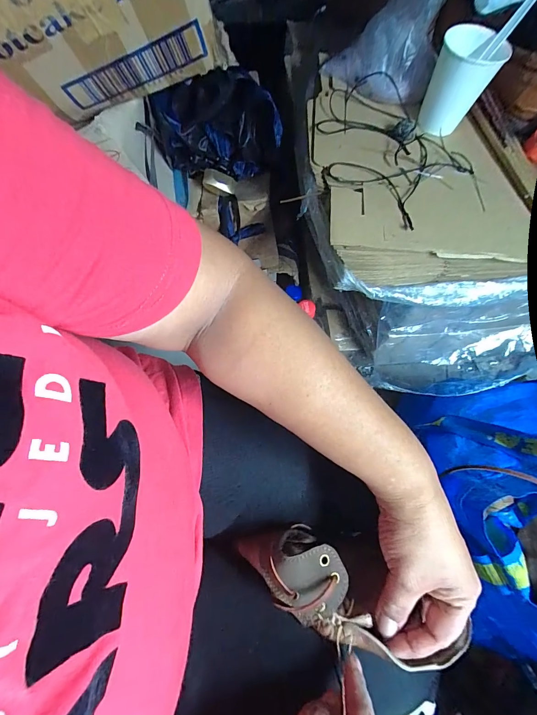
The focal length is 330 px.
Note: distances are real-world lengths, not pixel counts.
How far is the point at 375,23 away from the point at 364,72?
0.195 feet

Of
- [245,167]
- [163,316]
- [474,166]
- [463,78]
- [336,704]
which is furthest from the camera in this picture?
[245,167]

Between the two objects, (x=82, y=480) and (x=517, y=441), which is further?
(x=517, y=441)

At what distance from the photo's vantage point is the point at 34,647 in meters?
0.117

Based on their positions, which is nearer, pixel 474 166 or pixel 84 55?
pixel 84 55

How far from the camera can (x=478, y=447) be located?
410mm

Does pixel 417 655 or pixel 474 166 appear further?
pixel 474 166

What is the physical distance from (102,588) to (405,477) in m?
0.186

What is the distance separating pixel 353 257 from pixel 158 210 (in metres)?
0.255

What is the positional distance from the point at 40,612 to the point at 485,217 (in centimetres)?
50.4

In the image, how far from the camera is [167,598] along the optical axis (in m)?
0.195

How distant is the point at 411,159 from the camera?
41.2cm

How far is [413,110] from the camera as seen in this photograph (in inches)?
17.86

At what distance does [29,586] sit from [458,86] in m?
0.565

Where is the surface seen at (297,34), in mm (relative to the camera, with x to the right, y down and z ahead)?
(52, -577, 588)

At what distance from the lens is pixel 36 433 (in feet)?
0.402

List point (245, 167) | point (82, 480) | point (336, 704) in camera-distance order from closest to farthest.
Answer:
point (82, 480)
point (336, 704)
point (245, 167)

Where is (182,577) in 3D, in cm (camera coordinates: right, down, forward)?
(-5.7, 14.6, 21.8)

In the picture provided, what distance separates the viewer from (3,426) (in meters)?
0.115

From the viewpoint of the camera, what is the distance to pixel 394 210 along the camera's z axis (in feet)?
1.266

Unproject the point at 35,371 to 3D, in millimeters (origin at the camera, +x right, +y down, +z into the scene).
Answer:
(-91, 5, 128)

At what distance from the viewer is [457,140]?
1.414ft

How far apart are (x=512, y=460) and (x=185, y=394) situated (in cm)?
37.5
